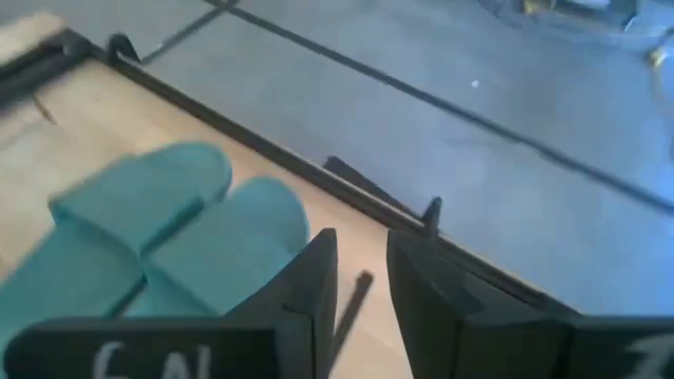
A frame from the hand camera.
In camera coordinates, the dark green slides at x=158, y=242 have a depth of 0.3 meters.
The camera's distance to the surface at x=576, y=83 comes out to 1.9 meters.
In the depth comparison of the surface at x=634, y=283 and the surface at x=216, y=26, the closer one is the surface at x=634, y=283.
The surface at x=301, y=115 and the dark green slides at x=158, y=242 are 1.5 meters apart.
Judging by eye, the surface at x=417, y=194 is 1.5 meters from the camera.
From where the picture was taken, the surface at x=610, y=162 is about 1.6 meters away.
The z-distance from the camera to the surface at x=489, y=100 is 1.8 meters.
